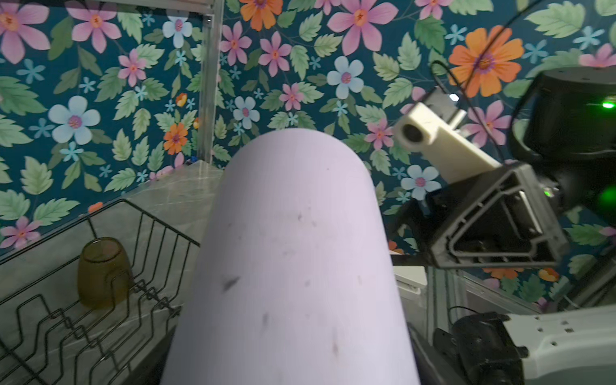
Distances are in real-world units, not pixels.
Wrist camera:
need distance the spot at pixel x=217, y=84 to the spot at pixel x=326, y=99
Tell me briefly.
Close to 13.0 in.
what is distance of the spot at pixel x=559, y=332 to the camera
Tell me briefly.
Estimated at 14.2 in.
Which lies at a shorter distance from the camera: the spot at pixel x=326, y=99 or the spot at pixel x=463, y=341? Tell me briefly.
Going with the spot at pixel x=463, y=341.
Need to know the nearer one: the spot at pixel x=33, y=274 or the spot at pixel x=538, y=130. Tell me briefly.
I'd say the spot at pixel x=538, y=130.
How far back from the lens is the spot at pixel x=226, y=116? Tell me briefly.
Maybe 31.5 in.
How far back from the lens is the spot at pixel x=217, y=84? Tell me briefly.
30.1 in, roughly.
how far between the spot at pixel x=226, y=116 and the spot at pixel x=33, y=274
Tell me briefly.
It's about 21.4 in.
